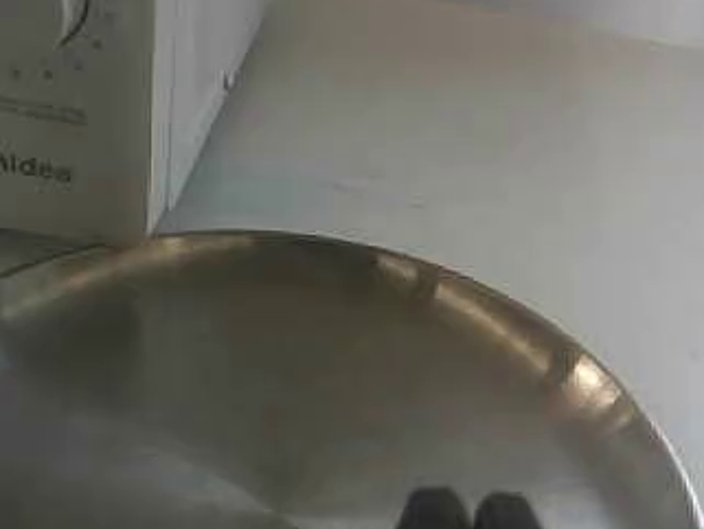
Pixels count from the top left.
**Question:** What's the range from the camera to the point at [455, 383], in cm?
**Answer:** Somewhere near 39.8 cm.

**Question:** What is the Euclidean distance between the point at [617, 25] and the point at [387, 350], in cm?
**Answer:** About 50.1 cm apart.

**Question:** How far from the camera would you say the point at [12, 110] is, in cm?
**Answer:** That's 39.9 cm.

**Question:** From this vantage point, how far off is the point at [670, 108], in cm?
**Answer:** It's about 68.9 cm away.

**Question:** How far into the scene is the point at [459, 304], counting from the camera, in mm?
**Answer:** That's 421 mm.

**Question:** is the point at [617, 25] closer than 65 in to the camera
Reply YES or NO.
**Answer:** YES

